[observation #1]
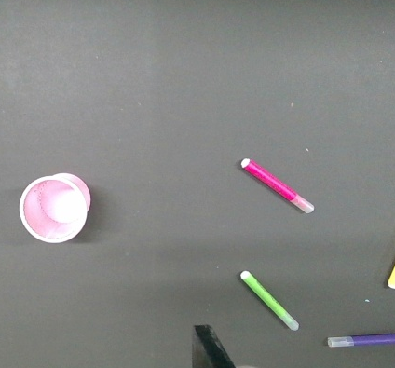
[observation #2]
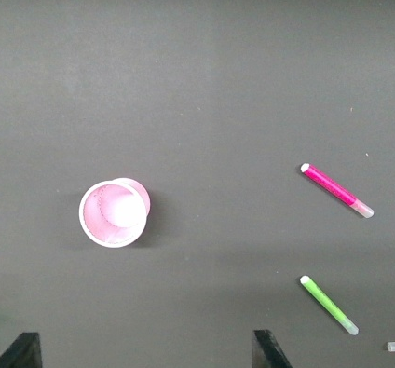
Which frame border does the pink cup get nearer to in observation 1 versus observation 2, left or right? left
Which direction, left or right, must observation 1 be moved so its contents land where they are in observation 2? right
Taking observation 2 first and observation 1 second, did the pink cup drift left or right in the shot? left
